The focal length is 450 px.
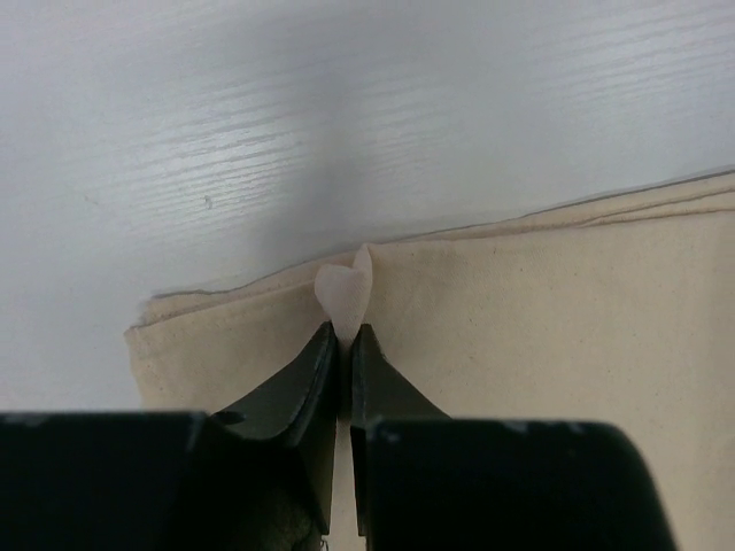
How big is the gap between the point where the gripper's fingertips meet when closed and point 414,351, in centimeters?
2.6

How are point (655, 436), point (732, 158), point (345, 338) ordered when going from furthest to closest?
point (655, 436), point (732, 158), point (345, 338)

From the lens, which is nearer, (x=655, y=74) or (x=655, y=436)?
(x=655, y=74)

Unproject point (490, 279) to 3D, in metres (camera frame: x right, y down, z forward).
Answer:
(0.043, 0.000, 0.154)

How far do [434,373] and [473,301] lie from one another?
3.0 cm

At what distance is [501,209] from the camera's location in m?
0.150

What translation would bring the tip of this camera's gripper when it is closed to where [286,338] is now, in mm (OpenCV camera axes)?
(-22, 3, 6)

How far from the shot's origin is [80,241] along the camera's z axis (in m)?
0.142

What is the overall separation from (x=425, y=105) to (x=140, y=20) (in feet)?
0.277

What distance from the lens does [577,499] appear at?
0.029 m

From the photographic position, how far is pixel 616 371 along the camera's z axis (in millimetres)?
170

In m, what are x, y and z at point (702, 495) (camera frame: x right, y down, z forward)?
(0.149, 0.095, 0.198)

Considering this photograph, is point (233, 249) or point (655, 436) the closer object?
point (233, 249)

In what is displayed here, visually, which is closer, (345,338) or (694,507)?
(345,338)

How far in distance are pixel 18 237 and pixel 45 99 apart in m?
0.043

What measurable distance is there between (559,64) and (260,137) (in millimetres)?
94

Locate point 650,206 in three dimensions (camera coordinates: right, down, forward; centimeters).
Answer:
(9.7, -2.5, 15.2)

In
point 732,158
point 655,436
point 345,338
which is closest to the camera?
point 345,338

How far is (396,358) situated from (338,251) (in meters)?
0.043

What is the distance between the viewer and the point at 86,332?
15.2 cm

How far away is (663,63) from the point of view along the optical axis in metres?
0.140

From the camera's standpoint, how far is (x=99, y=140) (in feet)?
0.437

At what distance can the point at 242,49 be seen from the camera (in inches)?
5.08

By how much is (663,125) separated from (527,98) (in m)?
0.047

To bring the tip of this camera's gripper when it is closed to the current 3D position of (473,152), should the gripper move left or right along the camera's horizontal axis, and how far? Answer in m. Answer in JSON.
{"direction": "right", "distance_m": 0.040}

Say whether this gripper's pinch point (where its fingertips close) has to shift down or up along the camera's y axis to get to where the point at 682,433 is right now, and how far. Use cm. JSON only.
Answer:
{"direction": "down", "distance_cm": 4.7}

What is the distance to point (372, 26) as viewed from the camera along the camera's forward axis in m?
0.130
